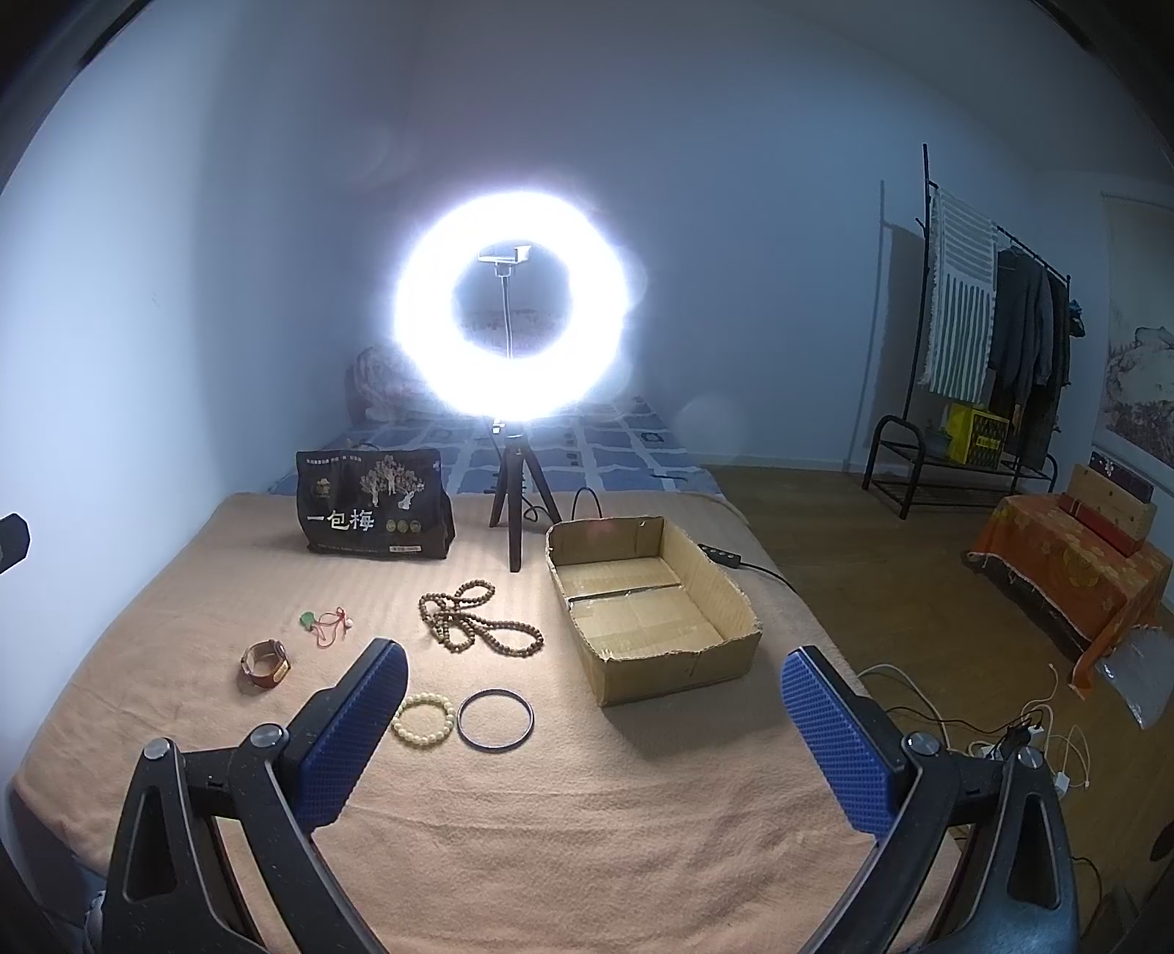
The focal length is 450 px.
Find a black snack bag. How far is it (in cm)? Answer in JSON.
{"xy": [360, 501], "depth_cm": 58.1}
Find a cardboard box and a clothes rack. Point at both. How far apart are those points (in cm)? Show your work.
Cardboard box: at (658, 617), depth ≈ 50.3 cm
Clothes rack: at (939, 488), depth ≈ 179.9 cm
Gap in the image plane ≈ 171.4 cm
Depth gap = 179.9 - 50.3 = 129.6 cm
Total distance = sqrt(gap in the image plane^2 + depth gap^2) = sqrt(171.4^2 + 129.6^2) = 214.9 cm
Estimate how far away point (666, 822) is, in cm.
28.0
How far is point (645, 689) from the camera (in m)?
0.39
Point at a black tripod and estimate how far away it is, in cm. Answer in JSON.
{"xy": [519, 452], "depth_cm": 60.0}
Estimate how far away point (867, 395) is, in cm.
188.2
